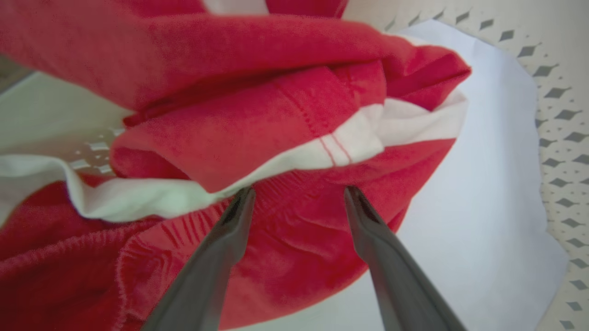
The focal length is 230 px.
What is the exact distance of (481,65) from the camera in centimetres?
12.9

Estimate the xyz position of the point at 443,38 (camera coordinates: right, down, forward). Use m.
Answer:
(0.085, -0.079, 0.127)

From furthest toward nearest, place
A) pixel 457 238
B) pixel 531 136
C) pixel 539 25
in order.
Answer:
pixel 457 238, pixel 531 136, pixel 539 25

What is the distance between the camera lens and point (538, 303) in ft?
0.44

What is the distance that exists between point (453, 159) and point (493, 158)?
28 millimetres

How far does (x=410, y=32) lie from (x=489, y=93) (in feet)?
0.20

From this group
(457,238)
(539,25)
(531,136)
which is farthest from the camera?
(457,238)

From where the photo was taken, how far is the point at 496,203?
147 millimetres

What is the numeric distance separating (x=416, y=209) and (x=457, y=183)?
0.03 meters

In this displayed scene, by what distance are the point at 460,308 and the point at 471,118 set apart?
5.10 inches

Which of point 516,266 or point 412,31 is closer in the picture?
point 412,31

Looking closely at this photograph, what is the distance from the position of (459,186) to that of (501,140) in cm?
3.9

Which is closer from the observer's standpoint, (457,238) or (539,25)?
(539,25)

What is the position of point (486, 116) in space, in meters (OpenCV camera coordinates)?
(0.119, -0.037, 0.137)

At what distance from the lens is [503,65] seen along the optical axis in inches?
4.79

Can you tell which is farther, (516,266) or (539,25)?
(516,266)

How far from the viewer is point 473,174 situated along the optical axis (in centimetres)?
14.4

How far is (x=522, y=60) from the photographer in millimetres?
113

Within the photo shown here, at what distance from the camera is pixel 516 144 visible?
0.442 feet

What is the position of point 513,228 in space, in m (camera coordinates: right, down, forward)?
(0.146, 0.036, 0.145)

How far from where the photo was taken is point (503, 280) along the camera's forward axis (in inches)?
5.77

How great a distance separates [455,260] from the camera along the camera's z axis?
151 millimetres
